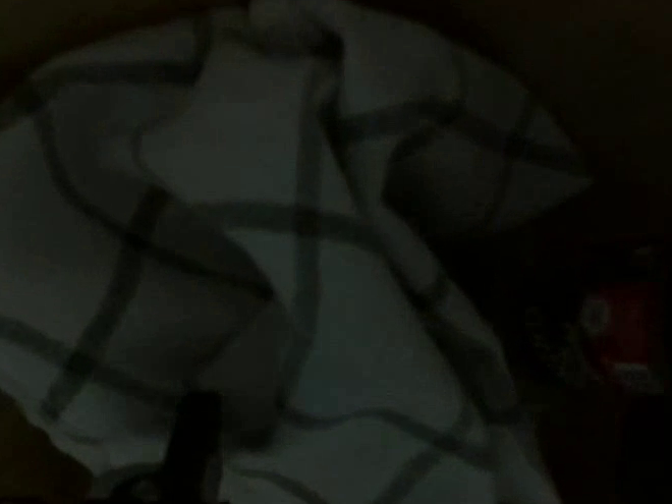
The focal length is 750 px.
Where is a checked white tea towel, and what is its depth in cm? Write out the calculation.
Location: (166, 245)
Opposite edges: (224, 422), (392, 16)
Size in the image = √((392 − 224)² + (422 − 16)²) = 439 px
Actual size ≈ 8.3 cm
Depth = focal length × actual size ÷ size in the image = 750 × 8.3 ÷ 439 = 14.2 cm
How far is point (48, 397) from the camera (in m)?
0.145
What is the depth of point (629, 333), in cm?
15.3
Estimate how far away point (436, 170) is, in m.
0.156
